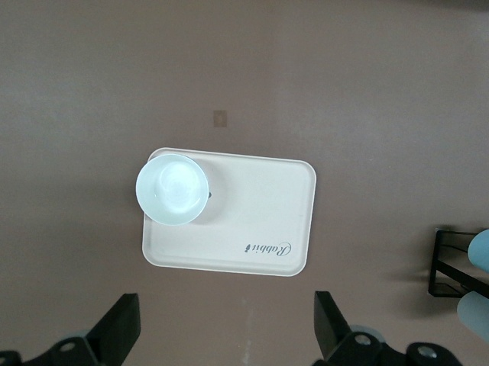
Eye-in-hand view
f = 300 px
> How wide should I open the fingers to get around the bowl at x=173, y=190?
roughly 12 cm
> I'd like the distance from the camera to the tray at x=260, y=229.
Roughly 56 cm.
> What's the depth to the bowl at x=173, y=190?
The bowl at x=173, y=190 sits about 53 cm away.
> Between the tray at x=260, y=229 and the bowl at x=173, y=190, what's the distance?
18 cm
